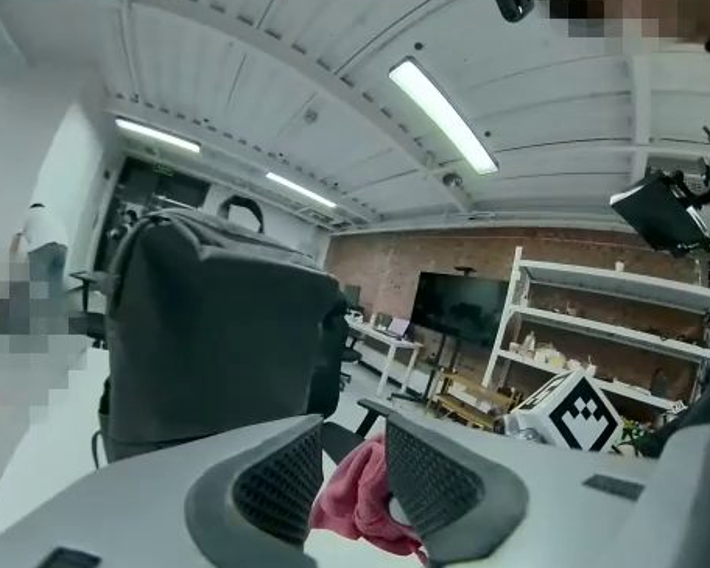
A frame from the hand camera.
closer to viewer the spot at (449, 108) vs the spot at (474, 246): The spot at (449, 108).
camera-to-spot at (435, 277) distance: 3.04 m.
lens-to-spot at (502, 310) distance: 2.31 m.
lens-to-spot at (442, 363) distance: 2.87 m.
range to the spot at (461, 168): 2.55 m.
